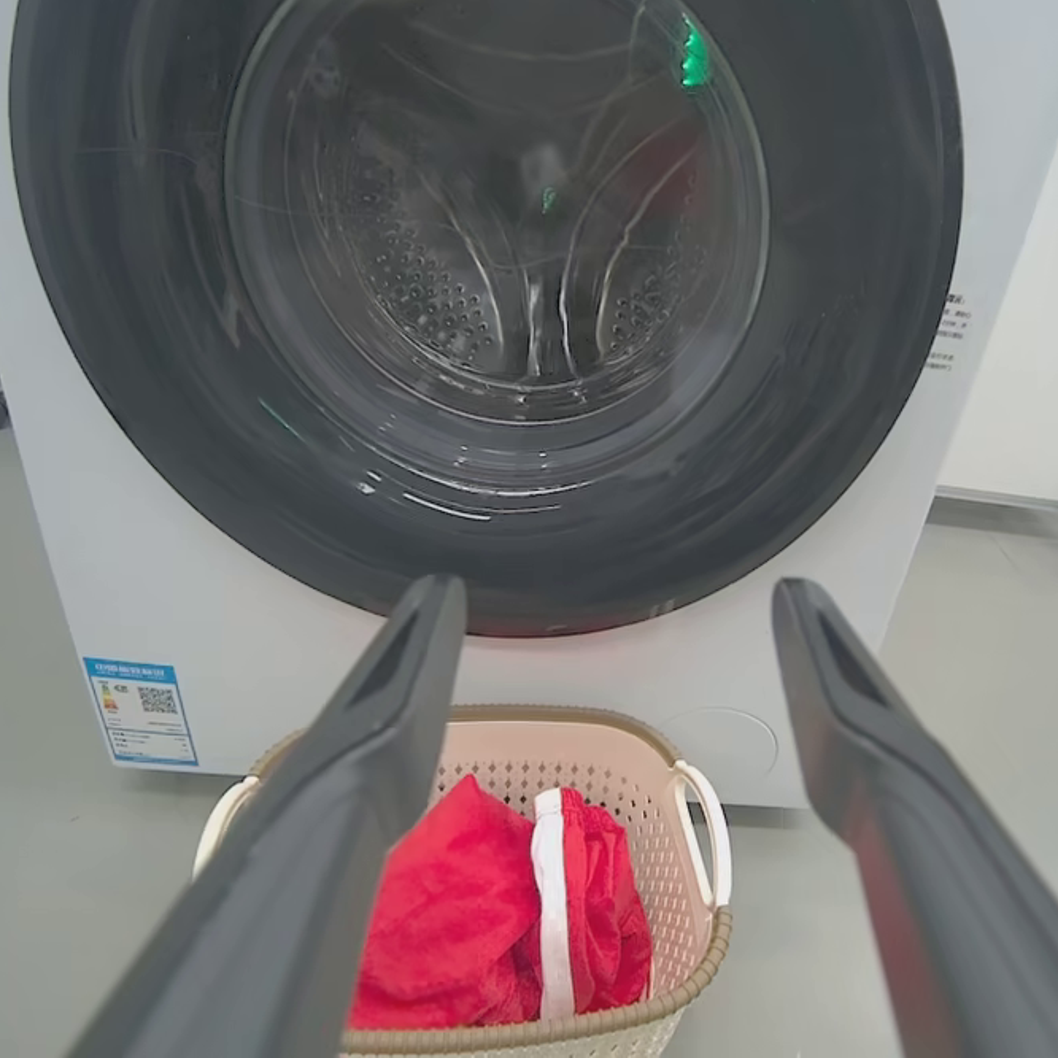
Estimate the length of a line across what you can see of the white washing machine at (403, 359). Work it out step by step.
True span ≈ 54.5 cm
Endpoints: (0, 359), (973, 359)
Span in pixels = 973 - 0 = 973 px
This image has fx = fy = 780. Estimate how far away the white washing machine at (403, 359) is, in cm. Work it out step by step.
Distance = focal length * true span / span in pixels = 780 * 54.5 / 973 = 43.7 cm
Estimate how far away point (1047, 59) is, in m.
0.375
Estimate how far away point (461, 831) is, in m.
0.450
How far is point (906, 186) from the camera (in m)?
0.368
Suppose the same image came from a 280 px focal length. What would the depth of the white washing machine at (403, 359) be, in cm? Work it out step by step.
Distance = focal length * true span / span in pixels = 280 * 54.5 / 973 = 15.7 cm
